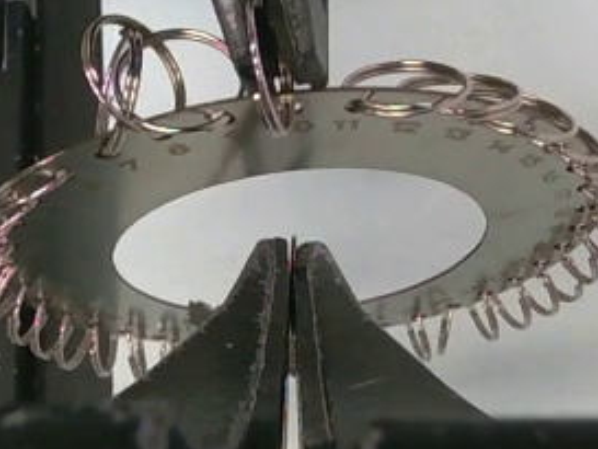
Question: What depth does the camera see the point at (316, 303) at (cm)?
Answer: 11.1 cm

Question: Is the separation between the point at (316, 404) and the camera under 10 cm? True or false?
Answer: true

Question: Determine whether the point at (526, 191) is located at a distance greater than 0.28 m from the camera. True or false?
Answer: false

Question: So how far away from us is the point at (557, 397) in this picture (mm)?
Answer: 373 mm

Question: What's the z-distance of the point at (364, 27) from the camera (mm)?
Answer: 438 mm

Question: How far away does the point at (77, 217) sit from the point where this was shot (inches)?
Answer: 6.8 in

